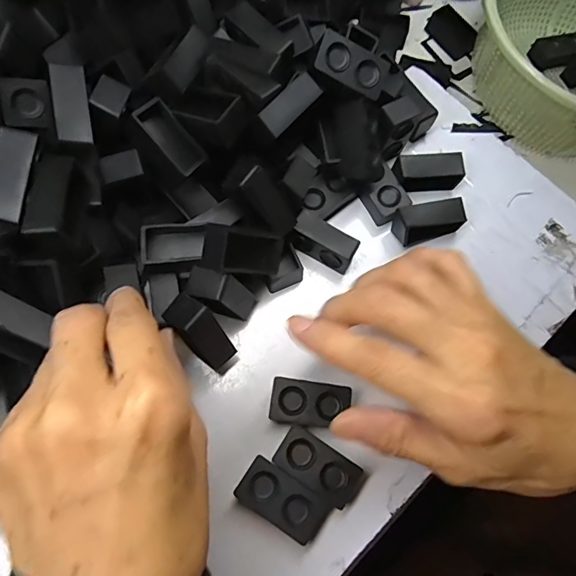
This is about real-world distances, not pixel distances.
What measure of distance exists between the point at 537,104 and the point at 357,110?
14.0 centimetres

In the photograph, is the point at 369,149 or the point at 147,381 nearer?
the point at 147,381

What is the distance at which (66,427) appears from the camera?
0.427ft

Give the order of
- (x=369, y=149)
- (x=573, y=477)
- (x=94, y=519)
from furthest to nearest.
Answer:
1. (x=369, y=149)
2. (x=573, y=477)
3. (x=94, y=519)

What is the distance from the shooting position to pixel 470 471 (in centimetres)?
17.7

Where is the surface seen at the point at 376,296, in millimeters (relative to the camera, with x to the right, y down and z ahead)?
(38, 4, 187)

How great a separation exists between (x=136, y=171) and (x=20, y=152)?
0.177ft

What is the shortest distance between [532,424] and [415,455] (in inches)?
1.83

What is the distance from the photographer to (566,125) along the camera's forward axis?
30.4 centimetres

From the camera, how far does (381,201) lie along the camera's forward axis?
10.83 inches

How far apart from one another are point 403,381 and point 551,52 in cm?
34.9

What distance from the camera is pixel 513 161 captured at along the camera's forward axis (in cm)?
30.7

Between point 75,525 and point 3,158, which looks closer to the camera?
point 75,525

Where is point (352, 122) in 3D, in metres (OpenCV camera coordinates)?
(0.038, -0.098, 0.258)

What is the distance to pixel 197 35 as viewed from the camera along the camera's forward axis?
244 mm

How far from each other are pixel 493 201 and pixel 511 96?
0.283 ft

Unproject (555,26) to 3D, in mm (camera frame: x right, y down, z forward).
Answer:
(239, -233, 388)

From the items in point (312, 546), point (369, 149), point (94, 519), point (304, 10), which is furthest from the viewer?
point (304, 10)

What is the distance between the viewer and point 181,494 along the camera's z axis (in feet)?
0.468

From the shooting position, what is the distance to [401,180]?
27.7cm

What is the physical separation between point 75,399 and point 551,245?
292 millimetres

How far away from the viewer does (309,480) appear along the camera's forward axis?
22.0cm

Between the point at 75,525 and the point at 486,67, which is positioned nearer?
the point at 75,525
